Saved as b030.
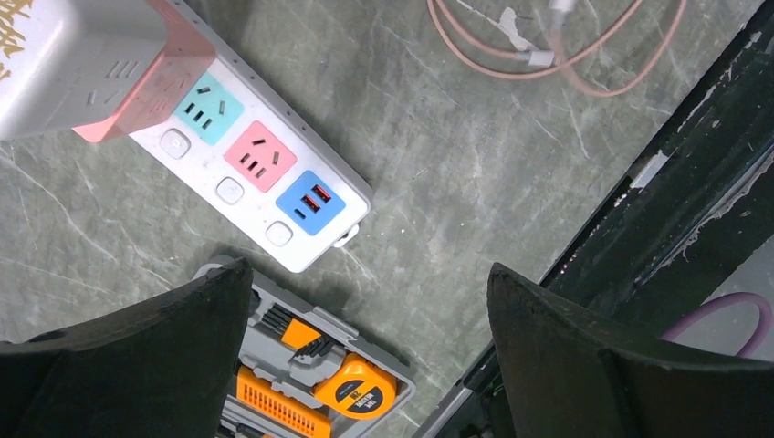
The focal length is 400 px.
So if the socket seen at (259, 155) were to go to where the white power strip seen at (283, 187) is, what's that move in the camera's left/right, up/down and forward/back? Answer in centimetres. 1.3 right, then 1.9 down, then 0.8 forward
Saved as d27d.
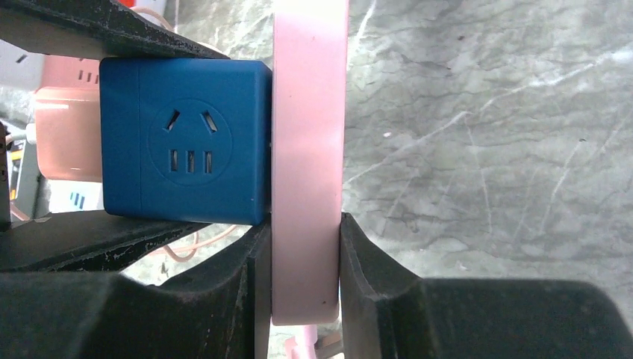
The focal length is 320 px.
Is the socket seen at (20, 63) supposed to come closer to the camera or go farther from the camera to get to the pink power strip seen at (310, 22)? closer
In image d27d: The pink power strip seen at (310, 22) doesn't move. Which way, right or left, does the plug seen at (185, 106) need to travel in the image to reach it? right
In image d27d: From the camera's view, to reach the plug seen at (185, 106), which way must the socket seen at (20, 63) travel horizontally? right
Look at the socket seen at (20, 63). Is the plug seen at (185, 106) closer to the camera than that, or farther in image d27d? closer
